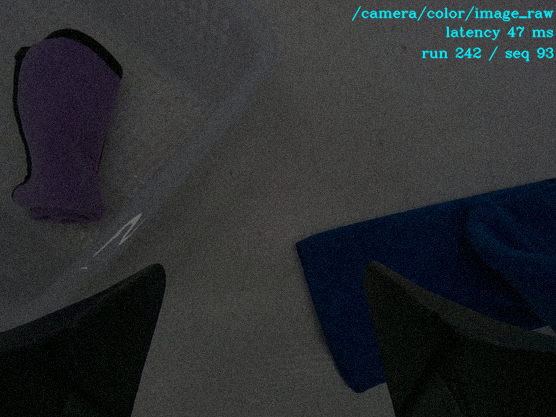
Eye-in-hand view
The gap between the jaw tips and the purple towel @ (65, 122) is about 0.20 m.
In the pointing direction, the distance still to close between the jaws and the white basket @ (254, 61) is 0.16 m.
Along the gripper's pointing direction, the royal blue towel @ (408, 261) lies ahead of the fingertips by 0.10 m.
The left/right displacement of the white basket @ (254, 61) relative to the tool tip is 0.01 m left.
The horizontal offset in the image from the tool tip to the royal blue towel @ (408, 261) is 0.13 m right.
